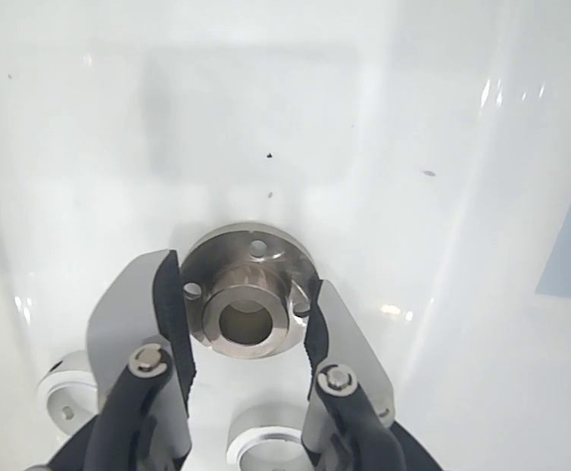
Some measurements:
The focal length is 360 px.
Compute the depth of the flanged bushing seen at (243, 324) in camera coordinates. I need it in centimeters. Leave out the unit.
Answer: 12.4
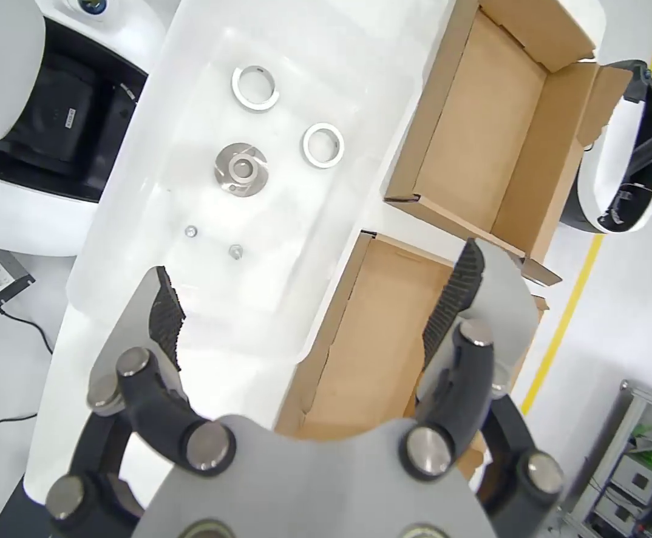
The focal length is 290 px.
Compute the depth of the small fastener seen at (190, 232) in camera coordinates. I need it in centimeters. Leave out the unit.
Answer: 30.2
